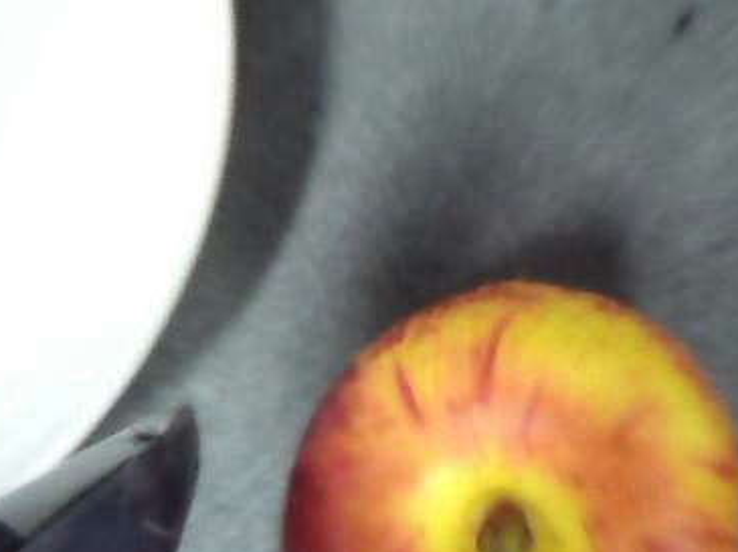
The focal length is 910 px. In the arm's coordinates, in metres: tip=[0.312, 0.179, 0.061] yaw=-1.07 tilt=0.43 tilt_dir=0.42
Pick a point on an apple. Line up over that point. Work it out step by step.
Apple: at (520, 510)
Where the gripper would land: (504, 430)
Offset right in the image: about 0.002 m
Offset up in the image: about -0.008 m
Image right, in the arm's axes = (cos(yaw), sin(yaw)) = (cos(-1.07), sin(-1.07)) = (0.480, -0.877)
Image up, in the arm's axes = (-sin(yaw), cos(yaw)) = (0.877, 0.480)
Move = offset right * image right + offset up * image up = 0.002 * (0.480, -0.877) + (-0.008) * (0.877, 0.480) = (-0.006, -0.006) m
New position = tip + move = (0.312, 0.179) + (-0.006, -0.006) = (0.306, 0.173) m
Length of the move = sqrt((-0.006)^2 + (-0.006)^2) = 0.008 m
Already lined up (within 0.02 m)? 0.008 < 0.02, so yes
